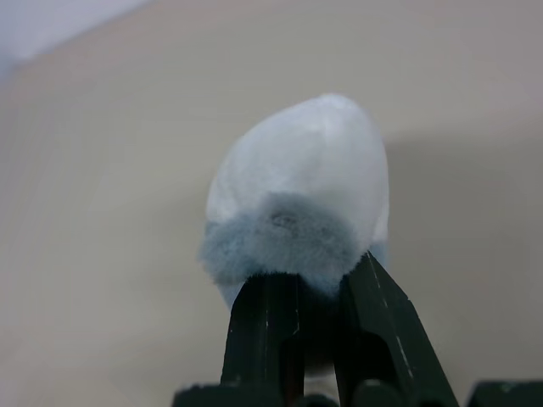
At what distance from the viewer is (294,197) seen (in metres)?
0.066

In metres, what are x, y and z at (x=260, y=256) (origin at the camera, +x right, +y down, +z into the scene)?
(-0.001, 0.011, 0.066)

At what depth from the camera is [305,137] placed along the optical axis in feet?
0.270

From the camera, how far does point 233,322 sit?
6.1 cm

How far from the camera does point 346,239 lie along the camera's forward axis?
6.6 centimetres

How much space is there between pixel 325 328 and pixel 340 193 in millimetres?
28

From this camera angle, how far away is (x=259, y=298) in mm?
63

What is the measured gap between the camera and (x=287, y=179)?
0.226 feet

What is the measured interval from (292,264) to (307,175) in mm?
18

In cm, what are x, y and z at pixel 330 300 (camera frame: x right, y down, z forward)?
(1.2, 1.9, 6.6)

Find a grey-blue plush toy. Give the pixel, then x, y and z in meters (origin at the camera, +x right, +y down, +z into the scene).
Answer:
(305, 170), at (0.008, -0.007, 0.070)

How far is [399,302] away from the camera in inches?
2.46

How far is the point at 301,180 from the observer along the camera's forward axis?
0.068 meters
